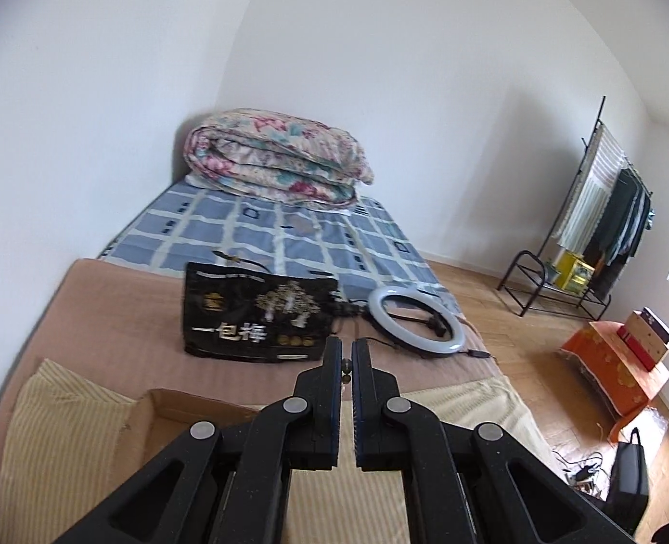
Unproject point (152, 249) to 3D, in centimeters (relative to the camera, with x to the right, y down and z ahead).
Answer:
(-44.1, -5.3, 62.0)

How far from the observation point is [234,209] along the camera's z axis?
37.35 inches

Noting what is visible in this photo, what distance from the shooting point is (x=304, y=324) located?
45.5cm

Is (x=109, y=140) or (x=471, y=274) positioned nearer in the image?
(x=109, y=140)

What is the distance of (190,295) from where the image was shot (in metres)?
0.384

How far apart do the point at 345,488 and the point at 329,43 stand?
1684mm

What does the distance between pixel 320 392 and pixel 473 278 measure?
7.057ft

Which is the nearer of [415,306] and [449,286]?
[415,306]

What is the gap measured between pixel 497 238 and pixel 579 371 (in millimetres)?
1162

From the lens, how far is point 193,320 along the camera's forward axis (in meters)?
0.392

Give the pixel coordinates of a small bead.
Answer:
(346, 365)

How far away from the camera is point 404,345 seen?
57.7 centimetres

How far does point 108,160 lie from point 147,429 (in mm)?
560

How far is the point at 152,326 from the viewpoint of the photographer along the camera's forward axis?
1.399 feet

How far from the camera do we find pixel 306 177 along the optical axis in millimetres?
1131

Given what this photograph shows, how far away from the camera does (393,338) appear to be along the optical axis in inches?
23.06

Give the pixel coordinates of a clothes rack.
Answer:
(584, 237)

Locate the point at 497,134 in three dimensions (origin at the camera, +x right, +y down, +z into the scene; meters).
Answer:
(1.045, -0.893, 1.558)

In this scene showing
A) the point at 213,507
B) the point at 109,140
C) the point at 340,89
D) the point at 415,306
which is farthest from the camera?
the point at 340,89
